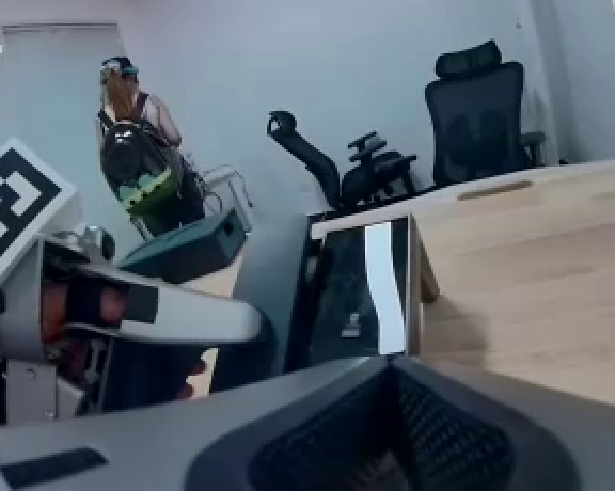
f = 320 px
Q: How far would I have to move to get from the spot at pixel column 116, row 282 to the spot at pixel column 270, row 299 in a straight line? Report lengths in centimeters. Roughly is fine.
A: 9 cm
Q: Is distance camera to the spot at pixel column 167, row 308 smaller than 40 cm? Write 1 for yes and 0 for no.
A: 1
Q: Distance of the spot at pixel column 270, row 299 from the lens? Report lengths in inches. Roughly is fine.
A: 8 in
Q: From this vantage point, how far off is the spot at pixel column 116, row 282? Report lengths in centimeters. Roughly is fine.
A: 17 cm
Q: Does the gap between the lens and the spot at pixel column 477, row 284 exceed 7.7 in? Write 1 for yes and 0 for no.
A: 1
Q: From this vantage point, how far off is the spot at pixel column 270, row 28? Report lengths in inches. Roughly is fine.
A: 85 in
